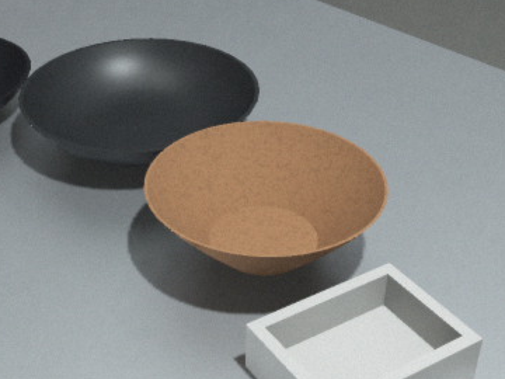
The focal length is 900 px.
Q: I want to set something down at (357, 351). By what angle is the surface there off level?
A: about 0 degrees
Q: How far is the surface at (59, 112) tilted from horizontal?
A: about 36 degrees
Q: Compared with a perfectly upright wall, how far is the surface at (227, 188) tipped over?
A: about 44 degrees
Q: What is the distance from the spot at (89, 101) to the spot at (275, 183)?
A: about 0.184m
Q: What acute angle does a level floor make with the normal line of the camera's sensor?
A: about 34 degrees
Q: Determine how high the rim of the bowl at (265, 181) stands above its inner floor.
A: about 0.040m
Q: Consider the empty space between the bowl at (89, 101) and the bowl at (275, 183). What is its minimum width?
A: about 0.011m
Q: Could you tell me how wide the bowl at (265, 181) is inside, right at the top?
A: about 0.135m
